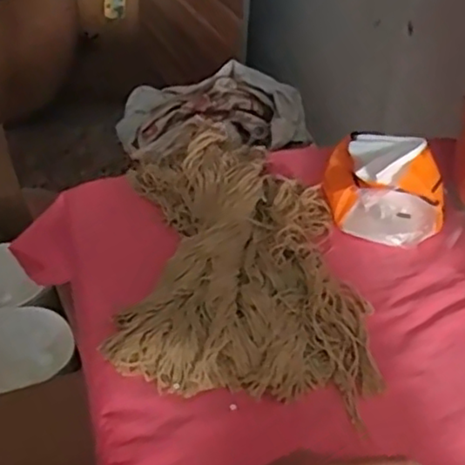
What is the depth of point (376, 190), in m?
0.688
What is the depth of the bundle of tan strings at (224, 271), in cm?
65.4
